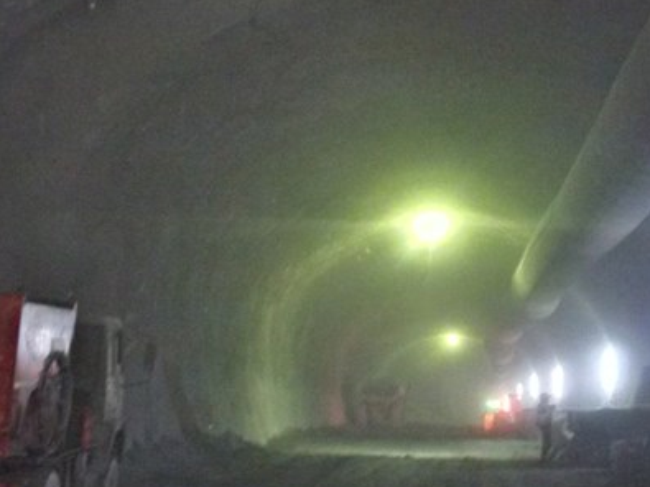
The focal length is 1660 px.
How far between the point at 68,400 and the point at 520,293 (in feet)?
88.7

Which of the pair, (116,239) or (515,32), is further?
(116,239)

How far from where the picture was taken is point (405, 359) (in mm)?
70385

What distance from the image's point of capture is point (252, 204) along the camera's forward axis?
30019 millimetres

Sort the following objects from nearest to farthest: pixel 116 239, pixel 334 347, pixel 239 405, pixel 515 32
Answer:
pixel 515 32, pixel 116 239, pixel 239 405, pixel 334 347

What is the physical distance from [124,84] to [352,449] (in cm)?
2328

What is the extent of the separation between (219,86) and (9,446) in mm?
7882

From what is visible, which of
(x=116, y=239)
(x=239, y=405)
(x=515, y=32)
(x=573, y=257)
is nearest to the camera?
(x=515, y=32)

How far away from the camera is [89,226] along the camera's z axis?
2359cm

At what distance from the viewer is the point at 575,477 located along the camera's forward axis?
3081 cm

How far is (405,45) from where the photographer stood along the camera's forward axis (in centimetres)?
2126

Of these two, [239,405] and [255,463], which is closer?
[255,463]

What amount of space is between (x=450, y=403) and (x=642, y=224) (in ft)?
157

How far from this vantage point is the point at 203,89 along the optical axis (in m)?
21.9

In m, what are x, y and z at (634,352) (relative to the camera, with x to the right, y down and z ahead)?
(7.67, 2.72, 40.93)

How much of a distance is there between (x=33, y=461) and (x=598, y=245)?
16239 mm

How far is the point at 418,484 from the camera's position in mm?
27482

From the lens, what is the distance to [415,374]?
74.2 metres

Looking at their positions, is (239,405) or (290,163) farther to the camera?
(239,405)

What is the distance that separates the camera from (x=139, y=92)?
20.9m

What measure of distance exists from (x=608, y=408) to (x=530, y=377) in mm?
32836

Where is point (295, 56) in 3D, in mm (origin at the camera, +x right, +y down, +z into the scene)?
(-380, -2406, 21392)

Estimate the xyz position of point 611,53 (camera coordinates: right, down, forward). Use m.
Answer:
(3.63, -2.41, 20.87)
